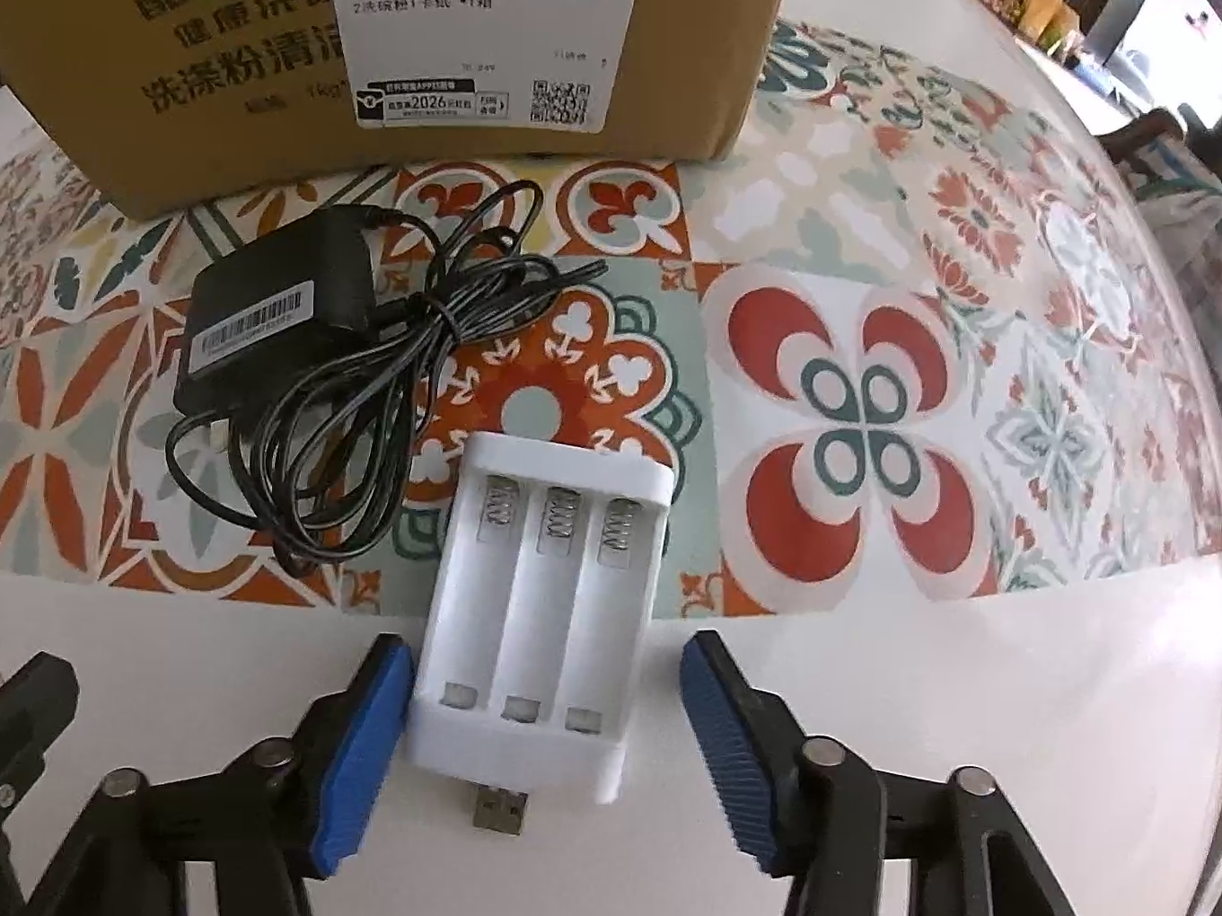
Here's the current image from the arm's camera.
How far from the camera would you say the adapter at <285, 304> is, in millimeters?

111 millimetres.

How far from the camera would you say the white plastic charger block is, in millimeters?

123 millimetres.

Give your best guess for how wide the white plastic charger block is. Answer in millimeters.

46 millimetres.

